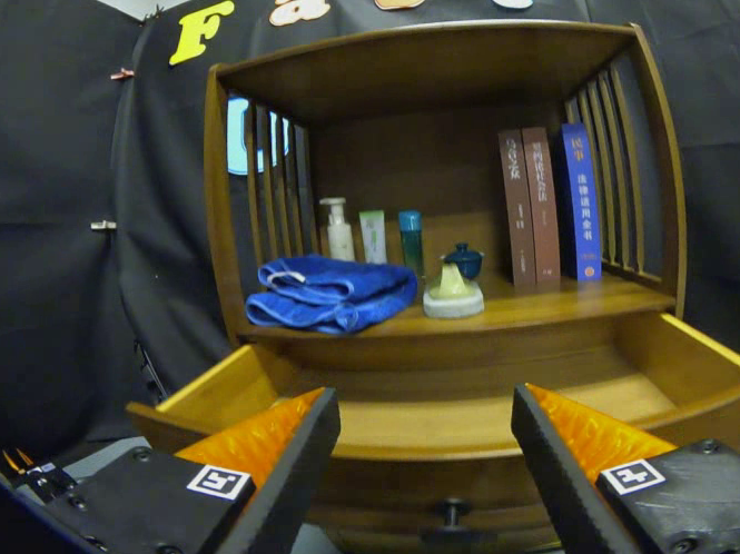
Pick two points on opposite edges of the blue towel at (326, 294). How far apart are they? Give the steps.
Real size ≈ 18.0 cm
Endpoints: (269, 288), (409, 304)
Size in the image = √((409 - 269)² + (304 - 288)²) = 141 px
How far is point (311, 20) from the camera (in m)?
0.95
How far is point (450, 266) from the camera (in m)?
0.45
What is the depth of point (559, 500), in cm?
7.1
